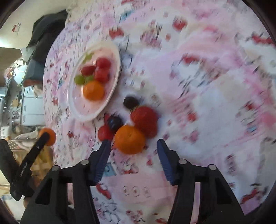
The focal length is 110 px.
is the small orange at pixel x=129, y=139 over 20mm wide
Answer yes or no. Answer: yes
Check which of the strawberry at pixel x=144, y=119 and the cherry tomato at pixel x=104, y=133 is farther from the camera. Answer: the cherry tomato
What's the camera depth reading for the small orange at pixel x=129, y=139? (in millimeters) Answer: 132mm
